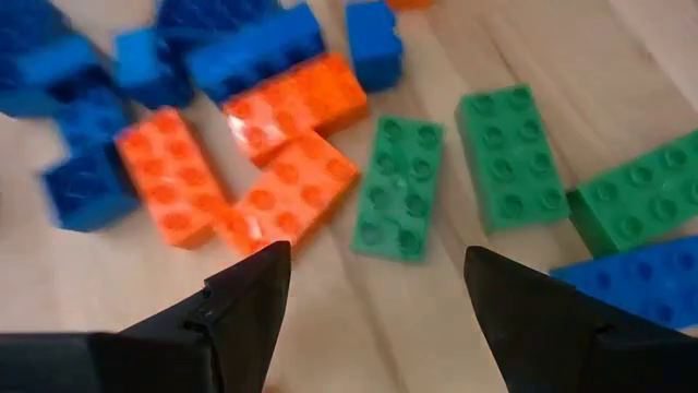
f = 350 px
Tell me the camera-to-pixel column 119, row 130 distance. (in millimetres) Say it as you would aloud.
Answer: one hundred seventy-eight millimetres
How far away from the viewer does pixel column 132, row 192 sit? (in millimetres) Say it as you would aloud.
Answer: one hundred seventy-four millimetres
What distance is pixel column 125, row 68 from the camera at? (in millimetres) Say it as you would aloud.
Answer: one hundred seventy-one millimetres
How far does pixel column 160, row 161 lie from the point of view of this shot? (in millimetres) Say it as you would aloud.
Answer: one hundred seventy millimetres
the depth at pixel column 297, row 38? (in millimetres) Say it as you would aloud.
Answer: one hundred sixty-seven millimetres
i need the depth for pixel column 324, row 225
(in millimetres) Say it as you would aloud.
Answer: one hundred seventy-two millimetres
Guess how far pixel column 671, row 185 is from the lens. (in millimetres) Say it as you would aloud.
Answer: one hundred forty-five millimetres
